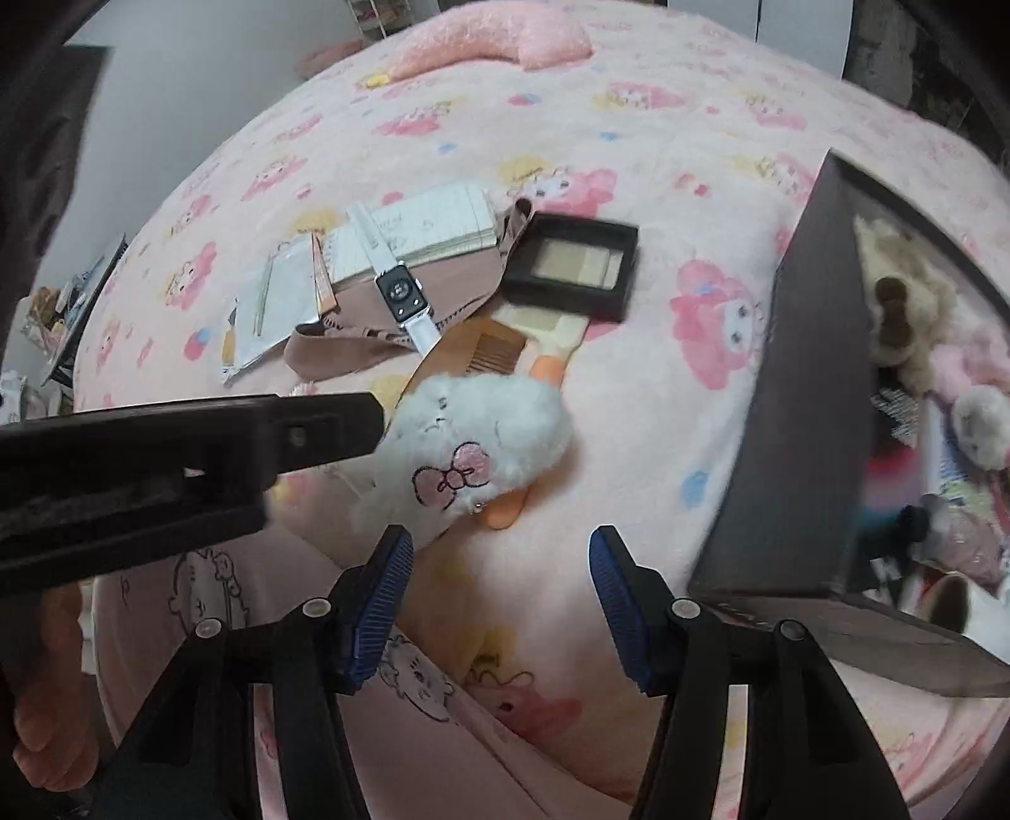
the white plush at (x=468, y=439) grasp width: 2 in
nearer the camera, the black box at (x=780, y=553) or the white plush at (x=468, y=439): The black box
